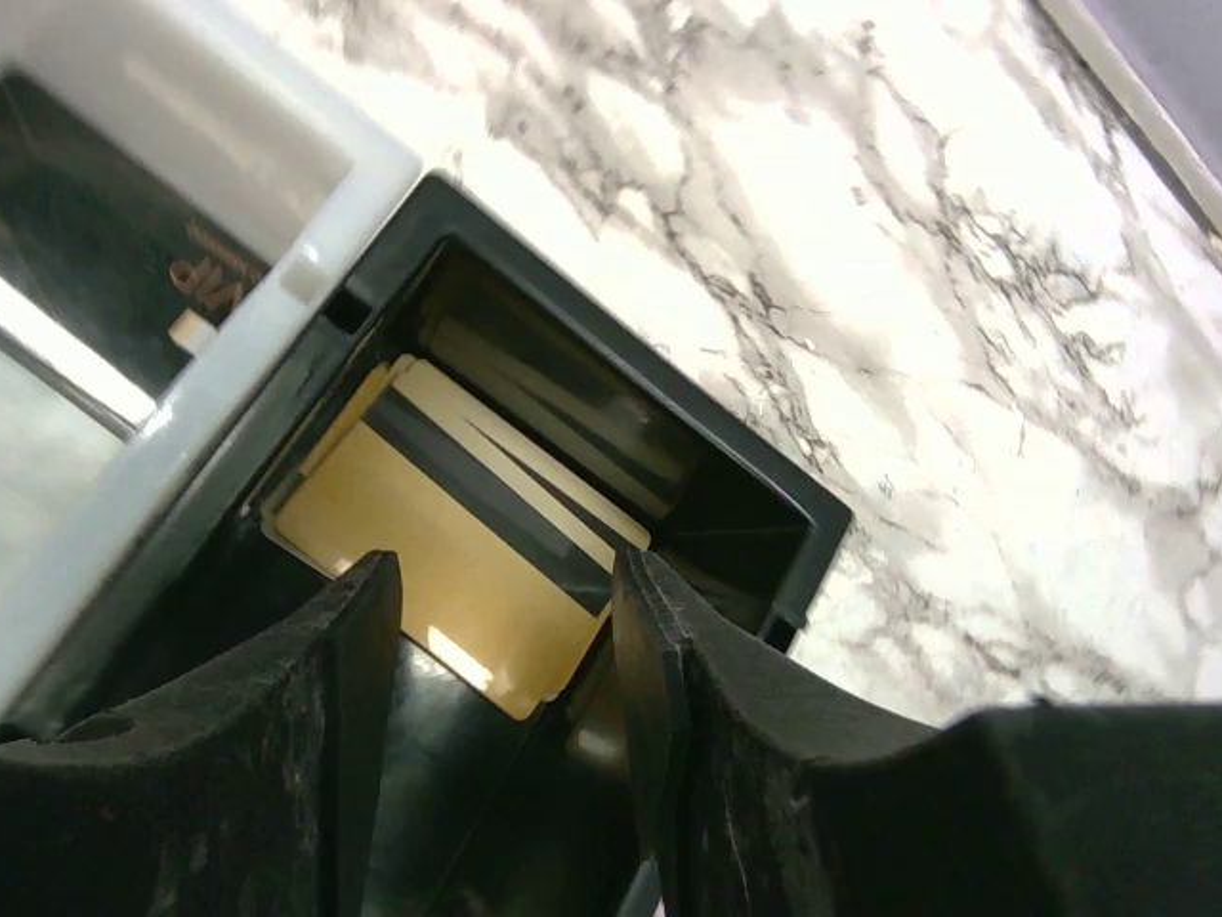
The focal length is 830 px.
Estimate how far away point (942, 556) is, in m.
0.297
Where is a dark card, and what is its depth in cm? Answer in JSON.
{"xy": [20, 218], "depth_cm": 19.8}
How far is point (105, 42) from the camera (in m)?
0.178
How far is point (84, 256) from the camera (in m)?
0.202
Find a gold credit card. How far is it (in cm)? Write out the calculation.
Pixel: (436, 488)
Opposite edges: (341, 440), (595, 635)
Size in the image = sqrt((595 - 341)^2 + (635 - 440)^2) = 320 px
Actual size: about 8.8 cm
Depth = focal length * actual size / size in the image = 830 * 8.8 / 320 = 22.8 cm
